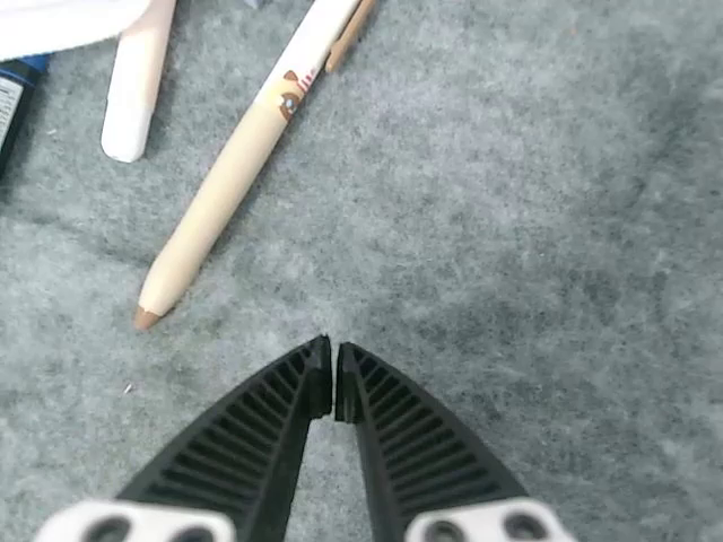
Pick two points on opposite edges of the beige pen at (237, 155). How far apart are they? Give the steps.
Real size ≈ 1.2 cm
Opposite edges: (224, 147), (260, 170)
Apparent size = sqrt((260 - 224)^2 + (170 - 147)^2) = 43 px
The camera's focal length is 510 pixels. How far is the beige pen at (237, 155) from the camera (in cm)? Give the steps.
Depth = focal length * real size / apparent size = 510 * 1.2 / 43 = 14.2 cm
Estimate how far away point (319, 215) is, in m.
0.156
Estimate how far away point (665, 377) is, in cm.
14.2
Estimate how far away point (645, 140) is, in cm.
14.6
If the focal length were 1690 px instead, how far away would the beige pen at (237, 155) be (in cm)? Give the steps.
Depth = focal length * real size / apparent size = 1690 * 1.2 / 43 = 47.2 cm
